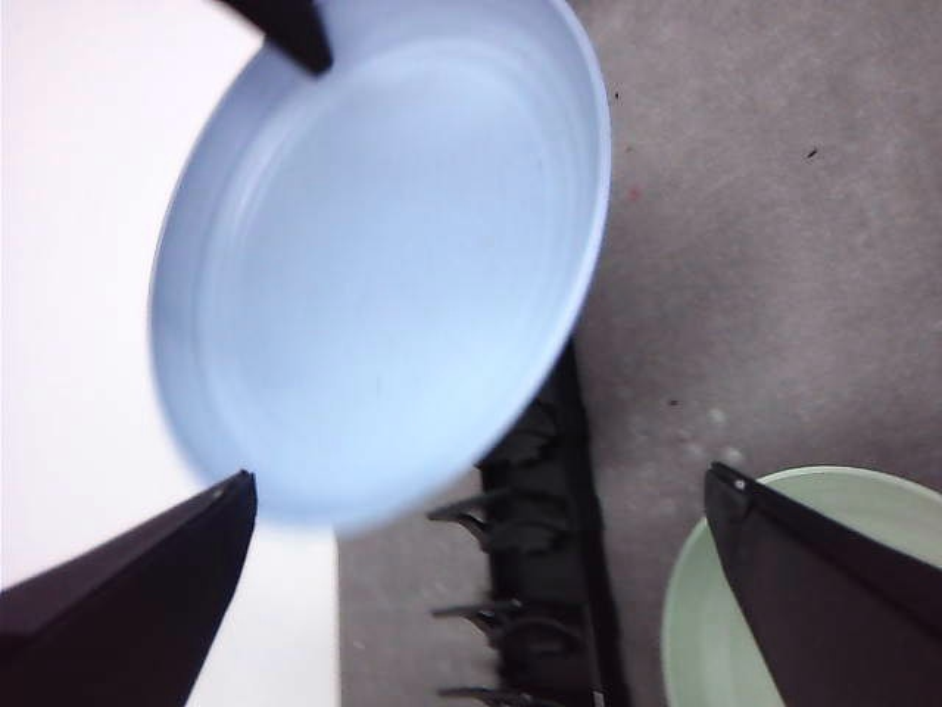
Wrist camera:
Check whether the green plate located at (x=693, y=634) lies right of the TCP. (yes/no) Yes.
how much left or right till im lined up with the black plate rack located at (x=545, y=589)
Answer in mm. 44 millimeters to the right.
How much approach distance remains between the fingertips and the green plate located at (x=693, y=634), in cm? ~17.9 centimeters.
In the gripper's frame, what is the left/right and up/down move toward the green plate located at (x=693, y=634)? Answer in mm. 117 millimeters to the right / 204 millimeters down.
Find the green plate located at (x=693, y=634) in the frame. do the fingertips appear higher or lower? Higher.
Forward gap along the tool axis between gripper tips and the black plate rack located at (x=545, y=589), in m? ~0.270 meters.
